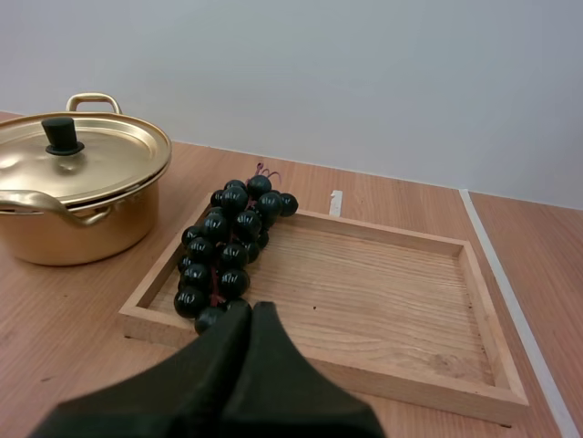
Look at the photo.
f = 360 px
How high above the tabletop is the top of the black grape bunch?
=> approx. 70 millimeters
